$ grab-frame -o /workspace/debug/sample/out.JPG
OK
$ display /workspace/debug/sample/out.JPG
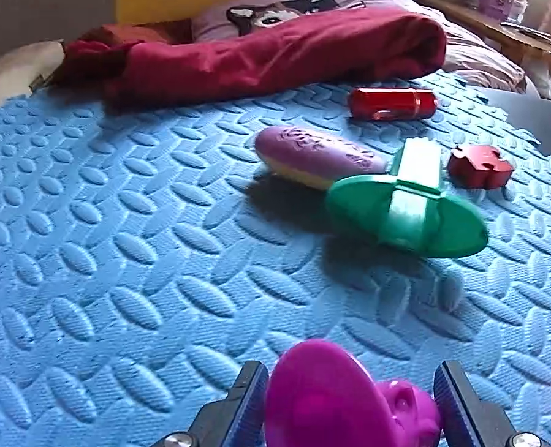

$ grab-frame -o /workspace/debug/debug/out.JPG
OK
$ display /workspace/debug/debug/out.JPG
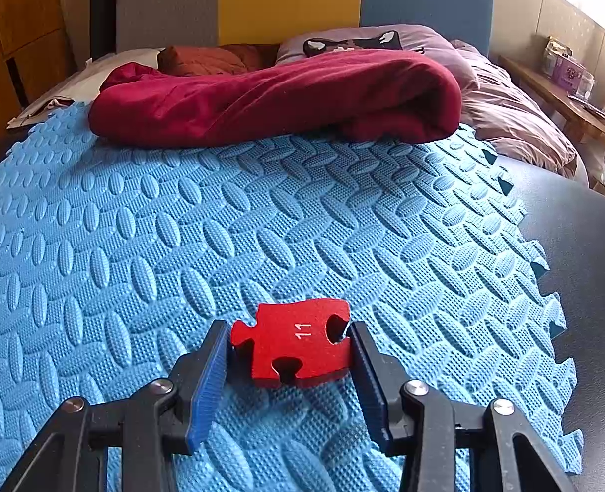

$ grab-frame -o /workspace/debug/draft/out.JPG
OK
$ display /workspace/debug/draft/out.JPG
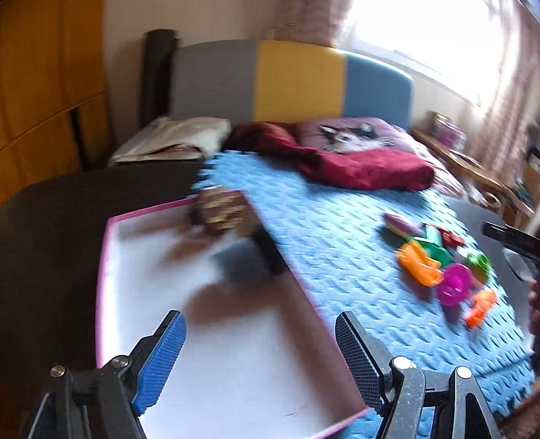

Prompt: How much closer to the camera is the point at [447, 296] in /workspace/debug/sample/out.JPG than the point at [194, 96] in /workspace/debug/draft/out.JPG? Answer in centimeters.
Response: 75

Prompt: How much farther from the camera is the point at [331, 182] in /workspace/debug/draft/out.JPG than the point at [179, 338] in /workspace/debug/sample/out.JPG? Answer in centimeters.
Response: 28

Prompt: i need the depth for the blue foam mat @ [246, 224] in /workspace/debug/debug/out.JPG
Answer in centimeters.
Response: 17

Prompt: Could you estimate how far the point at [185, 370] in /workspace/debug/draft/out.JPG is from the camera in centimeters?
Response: 16

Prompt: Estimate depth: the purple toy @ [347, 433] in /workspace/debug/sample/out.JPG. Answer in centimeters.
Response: 8

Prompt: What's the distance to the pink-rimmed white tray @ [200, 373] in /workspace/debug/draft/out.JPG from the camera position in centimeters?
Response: 16

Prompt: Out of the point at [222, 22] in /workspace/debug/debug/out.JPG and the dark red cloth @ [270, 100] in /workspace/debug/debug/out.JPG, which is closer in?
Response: dark red cloth @ [270, 100] in /workspace/debug/debug/out.JPG

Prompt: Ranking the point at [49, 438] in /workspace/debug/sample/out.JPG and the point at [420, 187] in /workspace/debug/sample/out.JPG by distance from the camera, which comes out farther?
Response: point at [420, 187] in /workspace/debug/sample/out.JPG

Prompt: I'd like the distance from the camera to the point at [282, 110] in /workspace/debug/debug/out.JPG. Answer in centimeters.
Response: 21

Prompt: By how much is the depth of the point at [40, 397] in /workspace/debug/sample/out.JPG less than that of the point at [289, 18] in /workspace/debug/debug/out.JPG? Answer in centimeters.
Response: 51

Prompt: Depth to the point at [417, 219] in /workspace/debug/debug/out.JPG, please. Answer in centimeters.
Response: 18

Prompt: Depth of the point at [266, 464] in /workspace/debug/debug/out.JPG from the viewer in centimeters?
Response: 9

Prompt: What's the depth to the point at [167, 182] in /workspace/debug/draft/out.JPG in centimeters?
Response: 43

